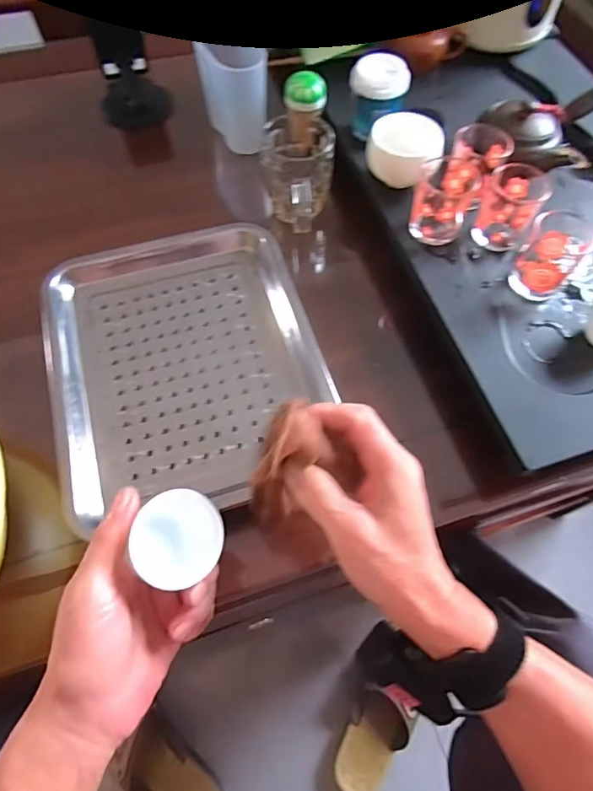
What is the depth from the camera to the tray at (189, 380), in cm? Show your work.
Edges: (54, 444), (335, 386)
Real size across the line of sight ≈ 27.2 cm
Apparent size = √((335 − 54)² + (444 − 386)²) = 287 px
Focal length ≈ 490 px
Distance = focal length × real size ÷ apparent size = 490 × 27.2 ÷ 287 = 46.4 cm
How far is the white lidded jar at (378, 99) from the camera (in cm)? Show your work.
Edges: (366, 54), (365, 141)
Real size across the line of sight ≈ 9.7 cm
Apparent size = √((366 − 365)² + (141 − 54)²) = 87 px
Distance = focal length × real size ÷ apparent size = 490 × 9.7 ÷ 87 = 54.6 cm
